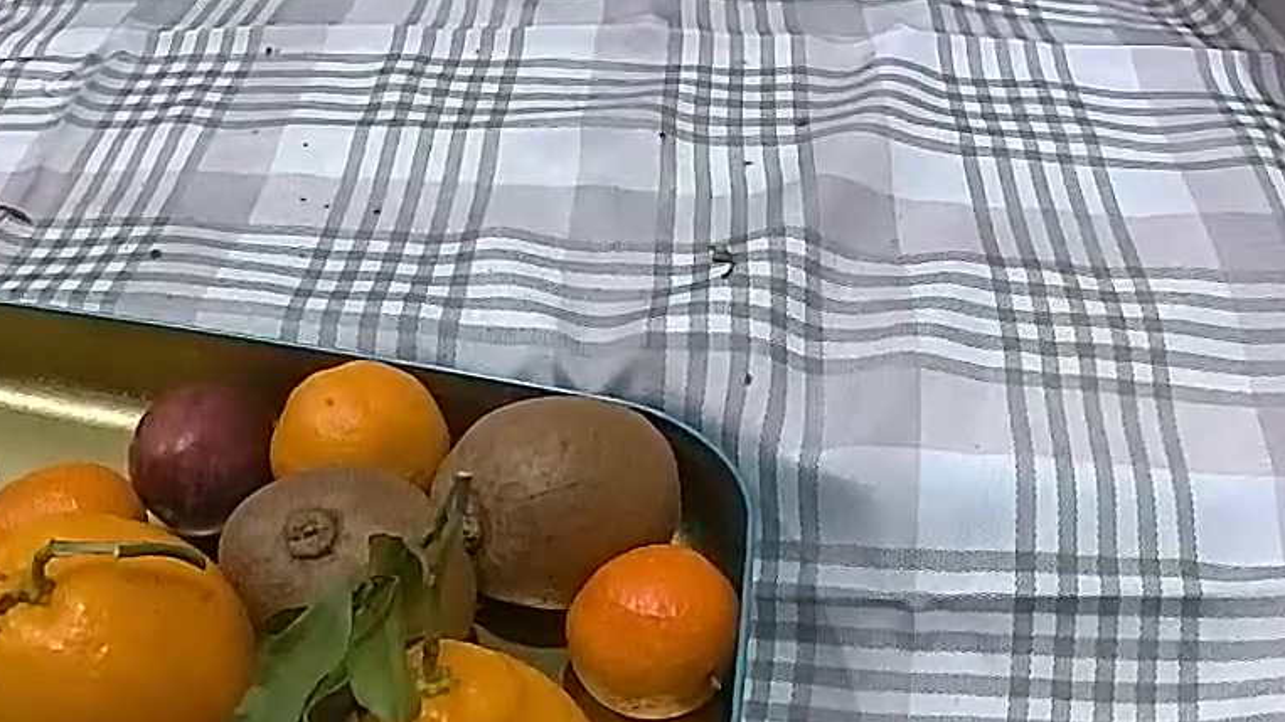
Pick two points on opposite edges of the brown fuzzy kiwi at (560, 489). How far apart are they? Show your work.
Real size ≈ 4.3 cm
Endpoints: (517, 403), (599, 566)
Size in pixels = sqrt((599 - 517)^2 + (566 - 403)^2) = 182 px
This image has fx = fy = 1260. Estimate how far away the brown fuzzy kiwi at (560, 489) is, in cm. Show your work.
Depth = focal length * real size / size in pixels = 1260 * 4.3 / 182 = 29.8 cm
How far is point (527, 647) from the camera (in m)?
0.291
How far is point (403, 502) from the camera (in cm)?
26.6
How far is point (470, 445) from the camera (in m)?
0.293
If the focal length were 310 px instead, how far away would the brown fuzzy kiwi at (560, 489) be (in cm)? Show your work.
Depth = focal length * real size / size in pixels = 310 * 4.3 / 182 = 7.3 cm
